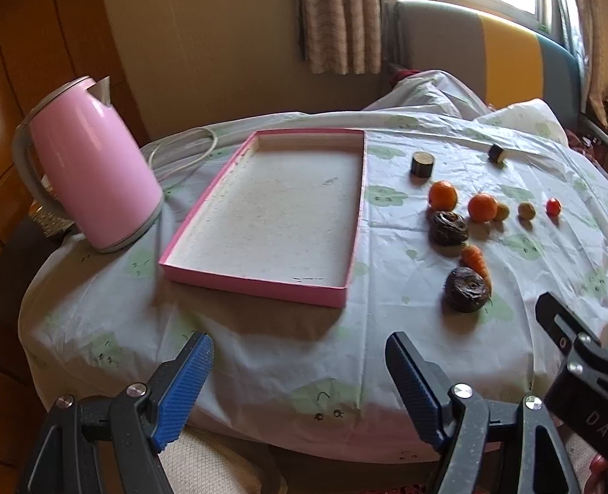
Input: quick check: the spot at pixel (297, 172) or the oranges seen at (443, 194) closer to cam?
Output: Going with the oranges seen at (443, 194).
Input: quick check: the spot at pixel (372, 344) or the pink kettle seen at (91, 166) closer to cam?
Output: Going with the spot at pixel (372, 344).
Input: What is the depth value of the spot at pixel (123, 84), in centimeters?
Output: I'd say 112.9 cm.
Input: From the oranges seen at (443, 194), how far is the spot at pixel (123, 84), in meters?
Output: Best guess: 1.729 m.
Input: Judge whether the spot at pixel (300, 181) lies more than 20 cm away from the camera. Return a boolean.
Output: True
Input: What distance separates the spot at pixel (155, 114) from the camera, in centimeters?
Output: It's 135.1 cm away.
